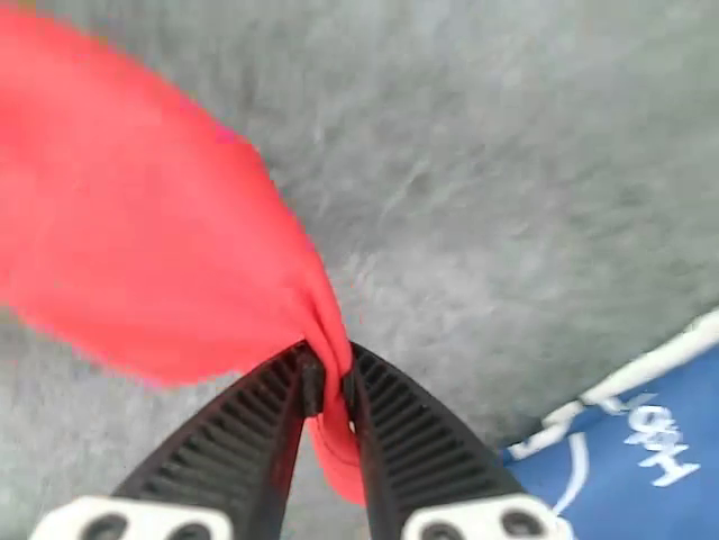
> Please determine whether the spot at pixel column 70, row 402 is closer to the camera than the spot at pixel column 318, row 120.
Nope
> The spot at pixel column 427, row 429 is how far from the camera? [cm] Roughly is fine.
10 cm
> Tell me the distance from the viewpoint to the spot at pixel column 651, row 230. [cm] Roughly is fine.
23 cm
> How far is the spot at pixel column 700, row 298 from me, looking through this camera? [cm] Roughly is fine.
24 cm
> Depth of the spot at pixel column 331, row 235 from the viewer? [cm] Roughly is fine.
22 cm
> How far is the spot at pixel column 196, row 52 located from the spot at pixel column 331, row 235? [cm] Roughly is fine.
9 cm
